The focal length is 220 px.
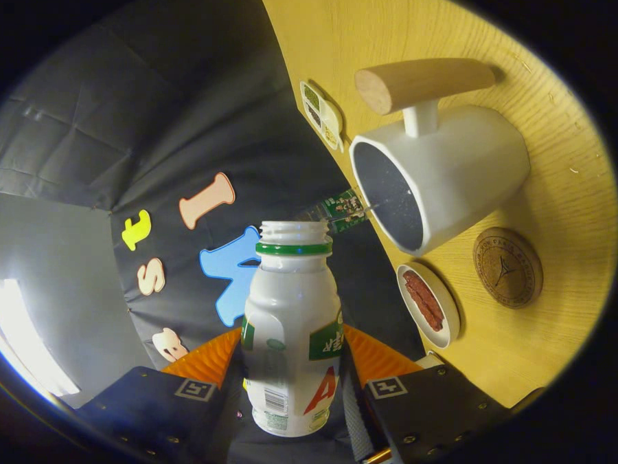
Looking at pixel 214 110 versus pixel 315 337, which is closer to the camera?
pixel 315 337

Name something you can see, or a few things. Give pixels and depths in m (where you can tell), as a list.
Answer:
- brown embossed coaster (507, 267)
- white cup (454, 170): 0.074 m
- white bottle (292, 338): 0.093 m
- yellow wood-grain table (564, 207)

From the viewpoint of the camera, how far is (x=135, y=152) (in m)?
0.83

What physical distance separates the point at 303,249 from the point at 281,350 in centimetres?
5.8

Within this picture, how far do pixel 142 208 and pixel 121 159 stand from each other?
345 millimetres

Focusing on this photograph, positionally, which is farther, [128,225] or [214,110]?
[128,225]

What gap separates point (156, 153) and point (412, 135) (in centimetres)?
120.0

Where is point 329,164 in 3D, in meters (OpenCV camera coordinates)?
(0.079, -0.285, 0.796)

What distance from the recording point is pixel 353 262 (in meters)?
0.73

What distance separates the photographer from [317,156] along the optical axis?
2.650 feet

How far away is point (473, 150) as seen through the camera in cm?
7.1

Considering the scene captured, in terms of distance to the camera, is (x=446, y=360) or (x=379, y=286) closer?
(x=446, y=360)

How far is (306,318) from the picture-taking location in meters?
0.10

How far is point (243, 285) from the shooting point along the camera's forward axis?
797 millimetres

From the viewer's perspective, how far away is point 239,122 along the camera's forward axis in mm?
839

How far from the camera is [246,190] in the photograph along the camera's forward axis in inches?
33.28

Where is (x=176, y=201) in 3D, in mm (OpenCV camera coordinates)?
(-614, -170, 910)

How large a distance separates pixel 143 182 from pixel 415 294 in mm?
1268
